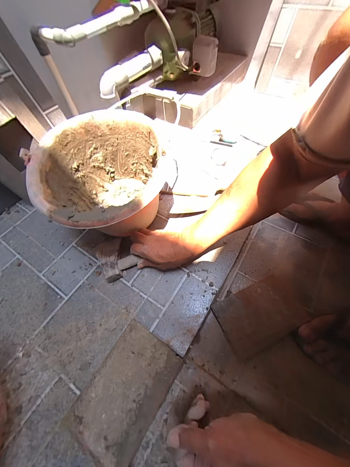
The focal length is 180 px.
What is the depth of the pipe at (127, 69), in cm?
56.9
